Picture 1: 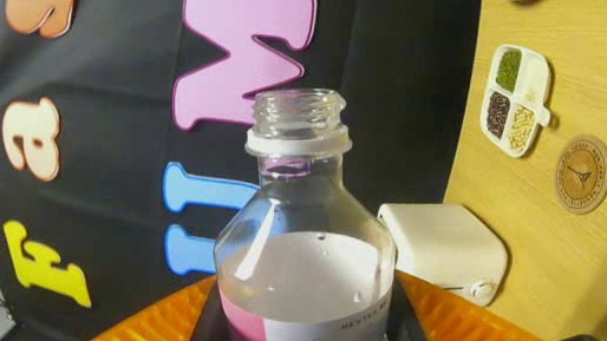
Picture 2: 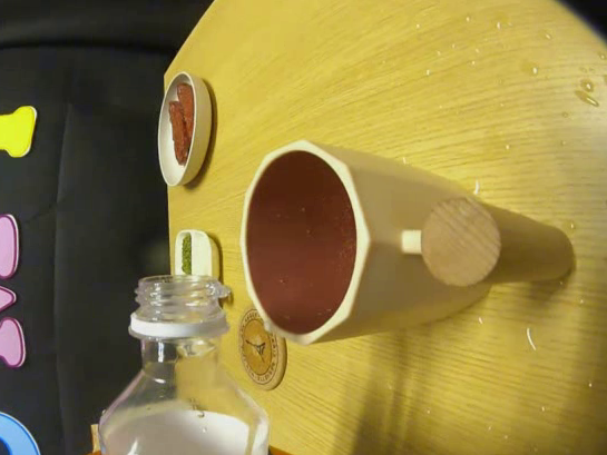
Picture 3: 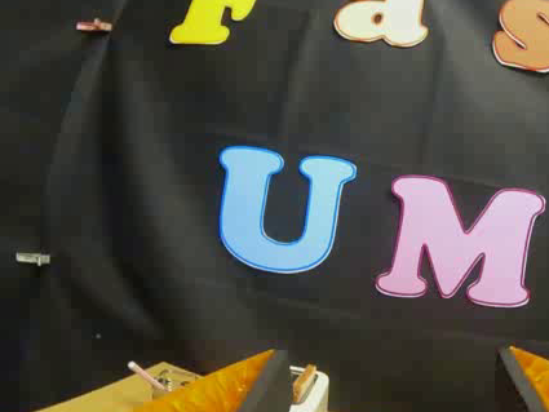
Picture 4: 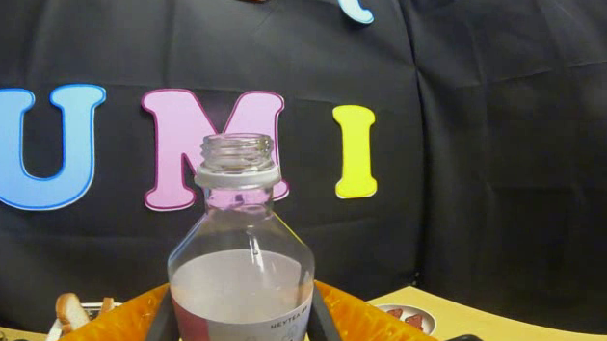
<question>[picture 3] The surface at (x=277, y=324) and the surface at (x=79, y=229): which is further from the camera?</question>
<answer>the surface at (x=79, y=229)</answer>
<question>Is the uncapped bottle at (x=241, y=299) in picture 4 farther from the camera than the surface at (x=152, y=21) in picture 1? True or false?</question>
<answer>false</answer>
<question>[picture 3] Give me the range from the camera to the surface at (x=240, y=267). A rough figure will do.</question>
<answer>approx. 0.94 meters</answer>
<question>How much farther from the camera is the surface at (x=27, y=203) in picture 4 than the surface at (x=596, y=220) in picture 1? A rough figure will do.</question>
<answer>0.14 meters</answer>
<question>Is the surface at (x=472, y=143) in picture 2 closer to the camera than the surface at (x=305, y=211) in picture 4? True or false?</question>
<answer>true</answer>
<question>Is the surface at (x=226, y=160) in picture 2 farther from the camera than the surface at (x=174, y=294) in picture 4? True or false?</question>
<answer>true</answer>
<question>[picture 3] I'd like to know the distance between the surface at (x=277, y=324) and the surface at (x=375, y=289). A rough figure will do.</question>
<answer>approx. 0.24 meters</answer>
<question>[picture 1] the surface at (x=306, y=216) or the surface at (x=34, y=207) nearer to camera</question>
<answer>the surface at (x=306, y=216)</answer>
